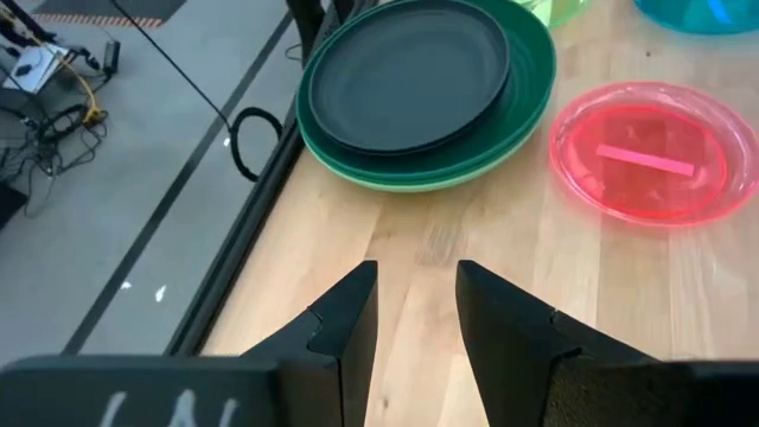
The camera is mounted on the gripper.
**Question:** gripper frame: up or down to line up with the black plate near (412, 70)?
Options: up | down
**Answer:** up

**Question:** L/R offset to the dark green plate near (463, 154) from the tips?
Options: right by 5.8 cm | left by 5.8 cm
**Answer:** right by 5.8 cm

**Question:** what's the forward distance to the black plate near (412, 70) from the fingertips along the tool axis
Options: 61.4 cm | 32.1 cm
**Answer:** 32.1 cm

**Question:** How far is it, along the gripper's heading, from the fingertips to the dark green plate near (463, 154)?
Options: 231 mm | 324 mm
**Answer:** 231 mm

